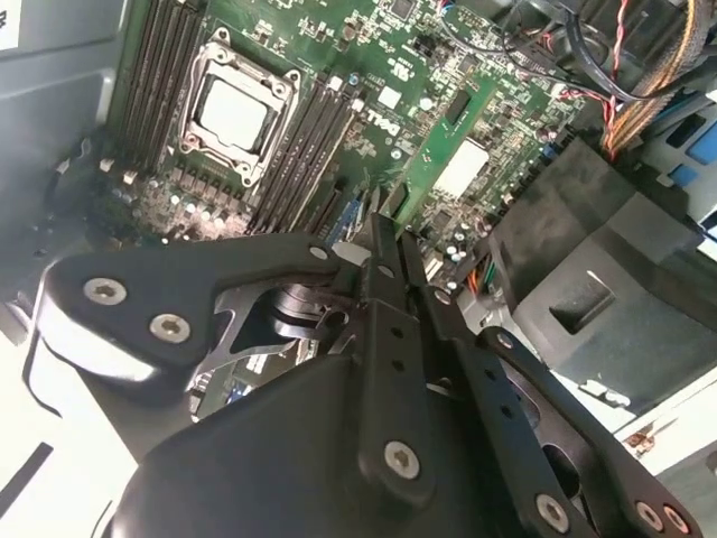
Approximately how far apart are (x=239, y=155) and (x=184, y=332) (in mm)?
298

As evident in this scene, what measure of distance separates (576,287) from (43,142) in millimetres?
348

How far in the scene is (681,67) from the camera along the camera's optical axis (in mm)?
214

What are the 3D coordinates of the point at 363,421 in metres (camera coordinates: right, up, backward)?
(0.001, -0.024, -0.069)

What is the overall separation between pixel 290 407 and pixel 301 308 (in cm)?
4.3

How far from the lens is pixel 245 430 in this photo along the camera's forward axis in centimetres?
6.7

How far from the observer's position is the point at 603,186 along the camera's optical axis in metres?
0.25

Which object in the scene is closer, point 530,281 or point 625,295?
point 625,295

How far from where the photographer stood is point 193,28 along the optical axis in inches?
12.07

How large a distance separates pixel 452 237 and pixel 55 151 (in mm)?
308

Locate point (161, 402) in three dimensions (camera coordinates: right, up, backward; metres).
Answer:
(-0.032, -0.023, -0.073)

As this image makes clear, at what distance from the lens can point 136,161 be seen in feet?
1.20

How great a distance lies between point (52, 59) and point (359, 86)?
192mm

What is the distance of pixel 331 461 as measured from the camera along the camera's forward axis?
2.69 inches

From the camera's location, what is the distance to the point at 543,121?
0.32 m

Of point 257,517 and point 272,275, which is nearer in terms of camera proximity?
point 257,517

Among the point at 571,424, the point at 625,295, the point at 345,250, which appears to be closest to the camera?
the point at 571,424

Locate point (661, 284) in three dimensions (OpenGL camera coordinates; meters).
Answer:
(0.150, -0.009, -0.216)

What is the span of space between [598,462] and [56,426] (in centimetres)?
10.5

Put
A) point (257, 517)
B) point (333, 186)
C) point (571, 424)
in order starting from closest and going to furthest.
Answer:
point (257, 517)
point (571, 424)
point (333, 186)

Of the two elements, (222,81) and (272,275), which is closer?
(272,275)

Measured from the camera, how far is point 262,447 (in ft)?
0.22

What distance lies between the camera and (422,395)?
81mm
